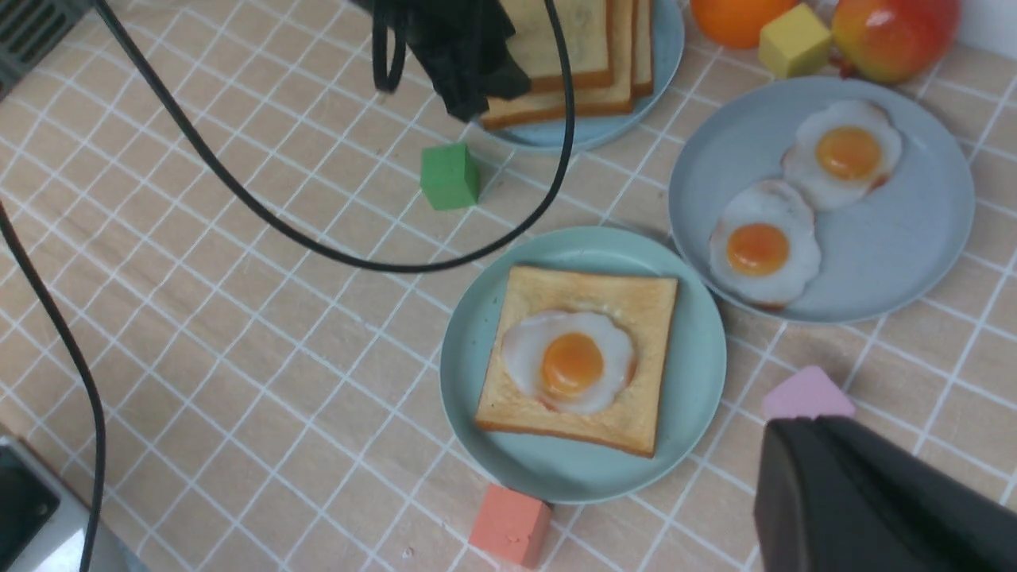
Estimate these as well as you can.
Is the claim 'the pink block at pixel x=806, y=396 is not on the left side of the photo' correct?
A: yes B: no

A

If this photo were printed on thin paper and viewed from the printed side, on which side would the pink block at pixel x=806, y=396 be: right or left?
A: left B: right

B

